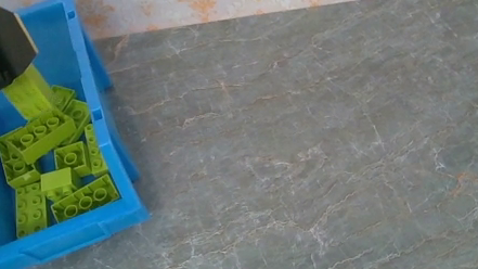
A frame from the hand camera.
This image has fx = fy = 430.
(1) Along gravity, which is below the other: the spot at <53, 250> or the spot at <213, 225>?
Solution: spot at <213, 225>
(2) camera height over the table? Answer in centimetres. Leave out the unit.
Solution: 39.1
